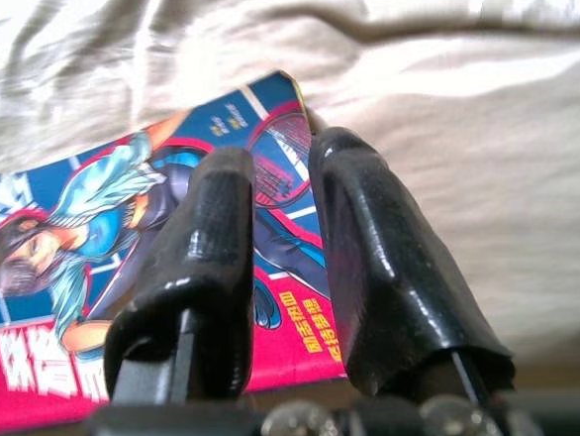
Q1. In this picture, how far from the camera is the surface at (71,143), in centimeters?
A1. 25.1 centimeters.

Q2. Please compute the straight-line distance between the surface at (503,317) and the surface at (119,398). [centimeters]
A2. 13.9 centimeters.

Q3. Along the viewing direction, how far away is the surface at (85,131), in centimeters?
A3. 25.2 centimeters.

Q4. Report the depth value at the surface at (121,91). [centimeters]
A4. 25.6 centimeters.

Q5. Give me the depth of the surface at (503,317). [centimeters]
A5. 15.1 centimeters.

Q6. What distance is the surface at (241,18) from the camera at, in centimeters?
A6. 25.1 centimeters.

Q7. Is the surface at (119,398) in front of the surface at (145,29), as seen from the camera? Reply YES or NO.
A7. YES.

